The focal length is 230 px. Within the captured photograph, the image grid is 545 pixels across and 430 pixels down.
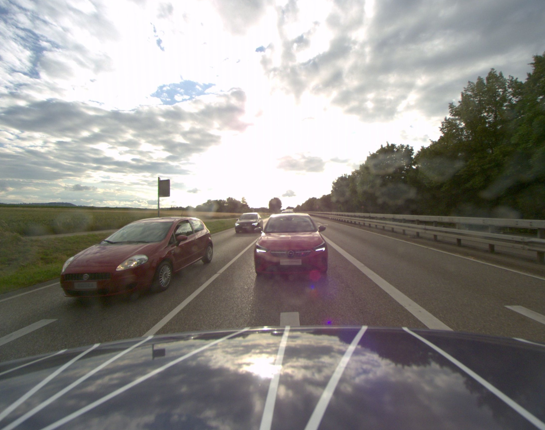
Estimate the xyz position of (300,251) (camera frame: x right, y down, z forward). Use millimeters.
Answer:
(612, 768, 4797)

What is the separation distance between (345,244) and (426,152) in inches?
738

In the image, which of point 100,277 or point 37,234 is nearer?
point 100,277

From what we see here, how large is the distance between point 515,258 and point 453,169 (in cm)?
1963

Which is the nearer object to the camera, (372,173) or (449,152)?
(449,152)

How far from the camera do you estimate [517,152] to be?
14535mm

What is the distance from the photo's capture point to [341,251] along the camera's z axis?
8.75 meters

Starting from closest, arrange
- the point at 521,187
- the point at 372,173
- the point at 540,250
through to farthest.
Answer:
the point at 540,250
the point at 521,187
the point at 372,173

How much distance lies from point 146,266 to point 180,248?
99 cm

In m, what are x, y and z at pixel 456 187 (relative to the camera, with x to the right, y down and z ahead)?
(18.01, -2.72, 21.03)

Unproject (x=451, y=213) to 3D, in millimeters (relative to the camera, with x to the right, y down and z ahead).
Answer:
(20704, -145, 24972)

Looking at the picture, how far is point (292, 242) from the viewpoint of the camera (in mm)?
5342

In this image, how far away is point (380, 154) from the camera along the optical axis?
1573 inches

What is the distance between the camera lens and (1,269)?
8.17 metres

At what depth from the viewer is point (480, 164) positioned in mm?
17463

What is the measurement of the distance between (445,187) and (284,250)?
24.2m

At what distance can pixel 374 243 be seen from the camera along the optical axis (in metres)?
10.4

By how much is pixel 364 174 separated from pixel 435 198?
17106 millimetres

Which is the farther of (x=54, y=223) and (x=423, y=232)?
(x=54, y=223)

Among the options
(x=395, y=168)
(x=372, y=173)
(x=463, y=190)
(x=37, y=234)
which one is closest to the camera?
(x=37, y=234)

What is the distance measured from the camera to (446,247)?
831 cm

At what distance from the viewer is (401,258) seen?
7.09 m

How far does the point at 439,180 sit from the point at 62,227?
100ft
